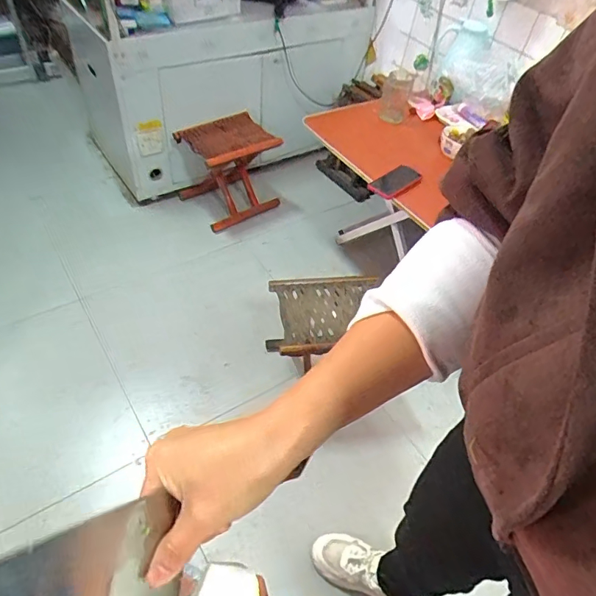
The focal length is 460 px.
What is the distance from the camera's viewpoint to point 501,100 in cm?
140.7

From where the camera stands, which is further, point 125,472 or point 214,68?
point 214,68

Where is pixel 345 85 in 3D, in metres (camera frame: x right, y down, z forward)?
(0.196, -0.875, 1.898)

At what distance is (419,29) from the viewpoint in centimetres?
173.8

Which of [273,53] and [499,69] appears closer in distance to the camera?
[499,69]

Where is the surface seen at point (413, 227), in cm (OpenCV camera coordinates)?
(36.5, -22.1, 145.0)

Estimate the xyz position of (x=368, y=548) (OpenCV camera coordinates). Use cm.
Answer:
(15.2, 54.4, 100.0)

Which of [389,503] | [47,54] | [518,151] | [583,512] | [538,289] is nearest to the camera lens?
[583,512]

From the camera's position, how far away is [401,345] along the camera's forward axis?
283 millimetres

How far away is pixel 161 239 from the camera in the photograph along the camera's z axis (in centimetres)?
159.9

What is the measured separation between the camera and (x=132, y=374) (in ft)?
4.182

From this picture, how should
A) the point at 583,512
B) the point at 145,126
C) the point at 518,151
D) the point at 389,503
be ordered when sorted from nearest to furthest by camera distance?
the point at 583,512 < the point at 518,151 < the point at 389,503 < the point at 145,126

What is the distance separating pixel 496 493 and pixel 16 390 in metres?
1.482

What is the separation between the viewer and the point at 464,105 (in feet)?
4.981

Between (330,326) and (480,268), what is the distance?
2.759 feet

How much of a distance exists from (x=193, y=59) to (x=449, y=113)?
856mm

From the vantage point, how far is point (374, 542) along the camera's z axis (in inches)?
42.48

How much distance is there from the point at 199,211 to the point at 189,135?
27.3cm

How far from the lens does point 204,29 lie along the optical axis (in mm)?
1512

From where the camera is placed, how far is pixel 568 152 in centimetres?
18.7

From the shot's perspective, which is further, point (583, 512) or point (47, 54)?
point (47, 54)

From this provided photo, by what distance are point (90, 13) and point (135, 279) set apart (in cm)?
101.9

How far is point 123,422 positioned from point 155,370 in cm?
16.0
